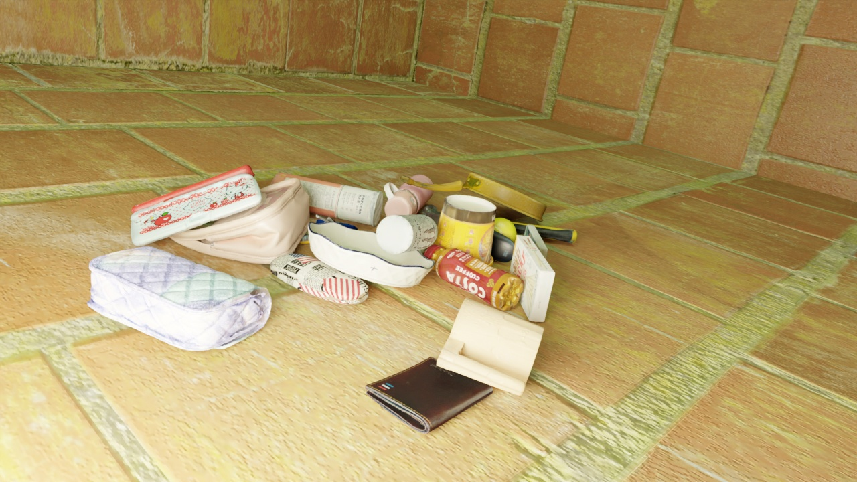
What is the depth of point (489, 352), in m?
0.700
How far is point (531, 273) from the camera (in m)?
0.973
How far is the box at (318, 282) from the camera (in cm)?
91.0
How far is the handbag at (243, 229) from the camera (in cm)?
103.1
